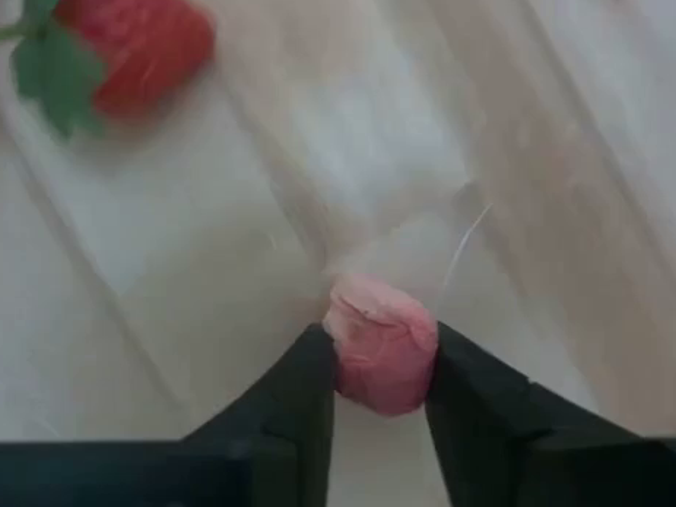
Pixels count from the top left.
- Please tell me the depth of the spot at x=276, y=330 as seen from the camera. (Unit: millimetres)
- Close to 107 millimetres.
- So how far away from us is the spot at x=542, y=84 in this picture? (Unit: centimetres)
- Its depth is about 11.8 centimetres.
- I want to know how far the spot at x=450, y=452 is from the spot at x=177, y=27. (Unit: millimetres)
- I'd say 97 millimetres.
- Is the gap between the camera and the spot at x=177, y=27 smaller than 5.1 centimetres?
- No.
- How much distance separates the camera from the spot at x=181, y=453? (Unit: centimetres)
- It's roughly 3.5 centimetres from the lens.
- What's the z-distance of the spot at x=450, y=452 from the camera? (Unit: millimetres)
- Depth: 85 millimetres.
